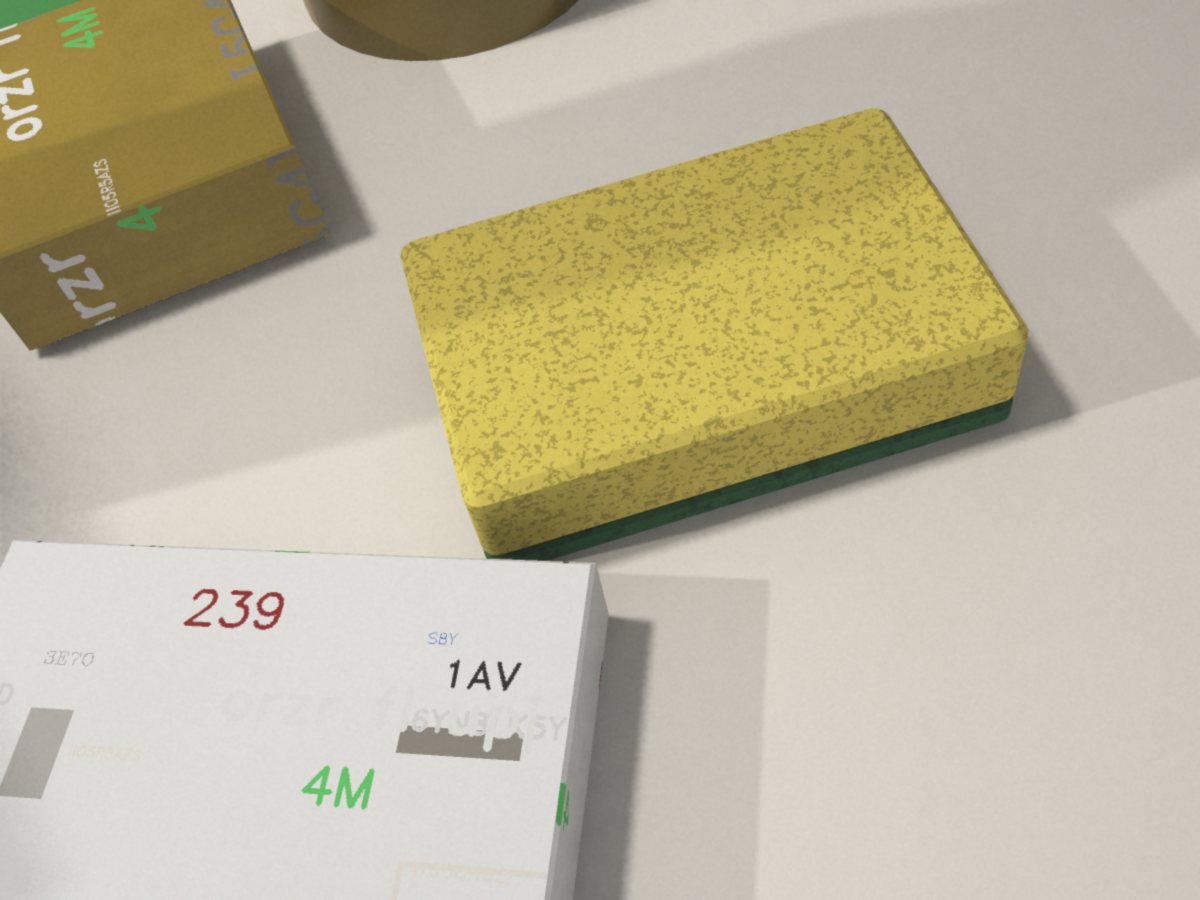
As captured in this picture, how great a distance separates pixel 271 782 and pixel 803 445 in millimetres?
113

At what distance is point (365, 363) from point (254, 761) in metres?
0.104

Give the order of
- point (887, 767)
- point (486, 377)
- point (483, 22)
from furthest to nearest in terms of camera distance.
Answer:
point (483, 22)
point (486, 377)
point (887, 767)

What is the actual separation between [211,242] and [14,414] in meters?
0.059

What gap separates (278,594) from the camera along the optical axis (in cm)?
22.7

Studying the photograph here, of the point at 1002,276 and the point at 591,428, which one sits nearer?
the point at 591,428

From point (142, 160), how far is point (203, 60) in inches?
1.39

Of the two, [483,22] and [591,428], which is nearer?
[591,428]

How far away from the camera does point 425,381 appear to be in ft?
0.915

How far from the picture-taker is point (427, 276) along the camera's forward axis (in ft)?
0.850

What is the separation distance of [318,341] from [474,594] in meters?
0.095

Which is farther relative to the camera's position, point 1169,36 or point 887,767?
point 1169,36

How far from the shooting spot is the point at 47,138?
295 millimetres

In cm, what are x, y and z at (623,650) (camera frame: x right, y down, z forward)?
(0.4, 3.7, 23.5)

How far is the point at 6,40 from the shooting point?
12.62 inches

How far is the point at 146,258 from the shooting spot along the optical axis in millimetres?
289

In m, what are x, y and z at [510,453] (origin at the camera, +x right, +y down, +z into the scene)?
(-0.016, 0.001, 0.231)

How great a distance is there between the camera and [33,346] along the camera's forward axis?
29.5 cm

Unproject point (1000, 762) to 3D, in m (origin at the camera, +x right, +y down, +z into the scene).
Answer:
(0.068, 0.053, 0.214)

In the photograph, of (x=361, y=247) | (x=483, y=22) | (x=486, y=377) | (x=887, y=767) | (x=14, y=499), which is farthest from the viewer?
(x=483, y=22)

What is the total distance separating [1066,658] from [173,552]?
0.537 feet

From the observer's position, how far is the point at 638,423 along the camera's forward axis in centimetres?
23.1

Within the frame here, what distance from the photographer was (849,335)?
0.237m
